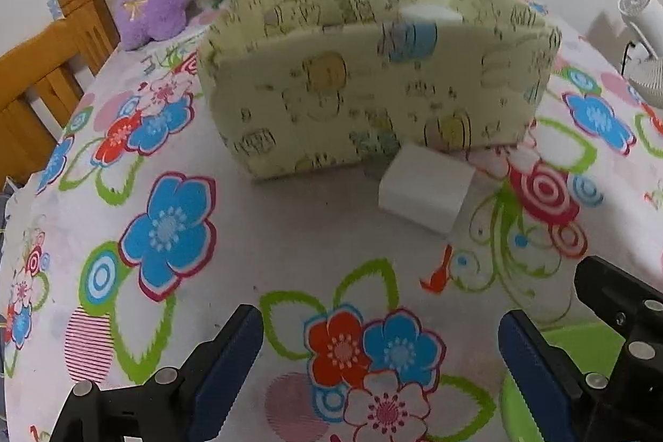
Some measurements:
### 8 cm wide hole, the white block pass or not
yes

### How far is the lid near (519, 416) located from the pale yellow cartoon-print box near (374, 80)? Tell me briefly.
Roughly 18.1 cm.

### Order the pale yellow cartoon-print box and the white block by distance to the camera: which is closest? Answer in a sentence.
The nearer one is the pale yellow cartoon-print box.

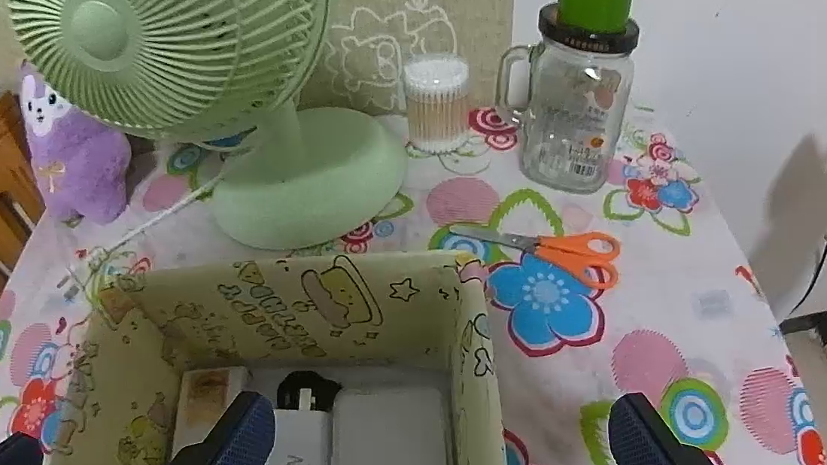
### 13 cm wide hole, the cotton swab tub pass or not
yes

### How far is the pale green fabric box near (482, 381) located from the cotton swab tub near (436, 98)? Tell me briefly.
Roughly 26.6 cm.

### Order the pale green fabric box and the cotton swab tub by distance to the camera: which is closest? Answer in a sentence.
The nearer one is the pale green fabric box.

